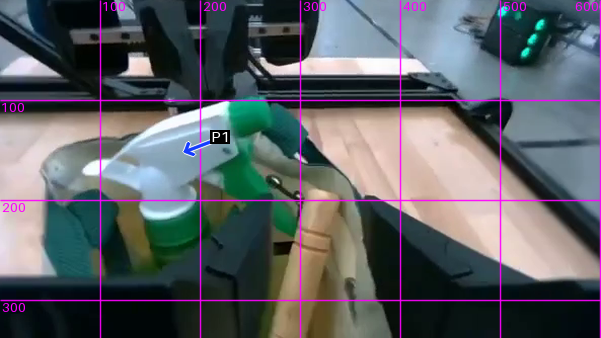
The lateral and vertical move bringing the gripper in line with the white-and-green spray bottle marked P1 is two inches to the left and zero inches up.
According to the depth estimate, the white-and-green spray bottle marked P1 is five inches from the camera.
